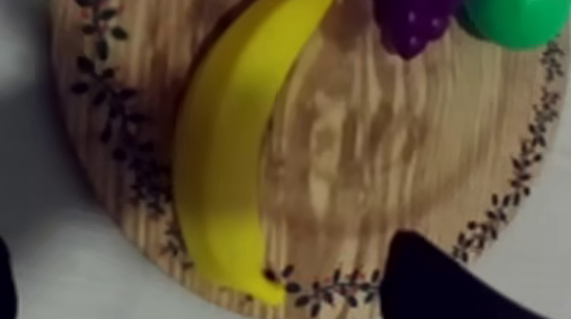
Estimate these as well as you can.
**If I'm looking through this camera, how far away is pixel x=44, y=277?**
244 mm.

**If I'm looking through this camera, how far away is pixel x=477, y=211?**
332 mm.

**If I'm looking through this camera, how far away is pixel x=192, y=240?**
238 mm.

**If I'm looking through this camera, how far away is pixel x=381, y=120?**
301 mm.

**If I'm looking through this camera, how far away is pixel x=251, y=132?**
231 mm.

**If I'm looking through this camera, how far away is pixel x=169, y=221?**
252 mm.

